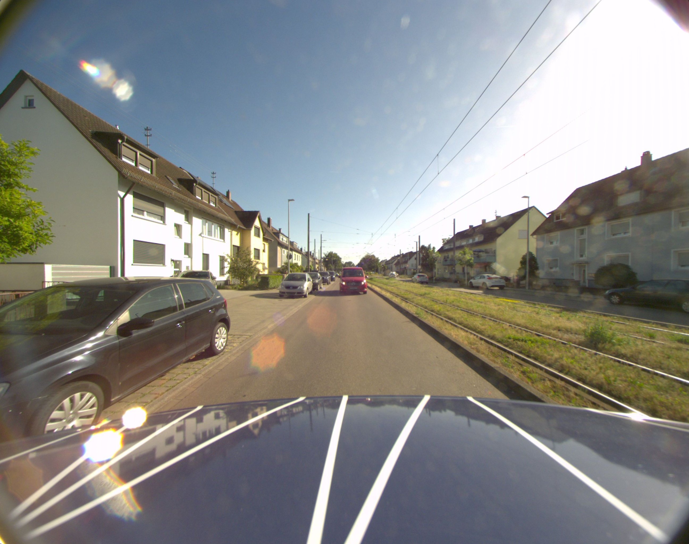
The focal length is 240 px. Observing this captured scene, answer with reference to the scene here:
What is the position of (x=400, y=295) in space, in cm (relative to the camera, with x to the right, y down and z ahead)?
(341, 132, 1504)

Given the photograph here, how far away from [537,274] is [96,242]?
35574mm

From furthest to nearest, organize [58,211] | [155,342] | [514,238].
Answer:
[514,238] > [58,211] > [155,342]

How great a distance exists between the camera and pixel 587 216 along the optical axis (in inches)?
934

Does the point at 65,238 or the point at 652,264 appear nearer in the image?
the point at 65,238

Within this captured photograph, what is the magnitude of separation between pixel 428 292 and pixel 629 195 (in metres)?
19.5

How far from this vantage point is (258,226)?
29.4 metres

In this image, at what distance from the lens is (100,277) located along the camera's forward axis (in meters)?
11.9

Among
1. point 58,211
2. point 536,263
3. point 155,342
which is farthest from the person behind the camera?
point 536,263

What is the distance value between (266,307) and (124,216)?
31.6ft

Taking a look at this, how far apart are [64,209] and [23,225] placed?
1084 centimetres

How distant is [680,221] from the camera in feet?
55.2

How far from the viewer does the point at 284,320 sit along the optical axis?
838 cm

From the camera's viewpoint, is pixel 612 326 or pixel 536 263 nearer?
pixel 612 326

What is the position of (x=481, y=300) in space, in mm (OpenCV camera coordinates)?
(7420, 1383, 13228)

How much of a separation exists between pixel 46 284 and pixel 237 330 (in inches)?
372

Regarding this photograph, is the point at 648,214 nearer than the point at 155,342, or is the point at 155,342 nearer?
the point at 155,342

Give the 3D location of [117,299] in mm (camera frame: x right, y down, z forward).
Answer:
(-2813, 306, 2983)

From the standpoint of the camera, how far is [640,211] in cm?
1858

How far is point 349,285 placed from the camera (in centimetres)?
1638

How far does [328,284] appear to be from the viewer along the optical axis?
3054 centimetres

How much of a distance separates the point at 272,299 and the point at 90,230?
387 inches

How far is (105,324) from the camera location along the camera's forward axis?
2.57 m
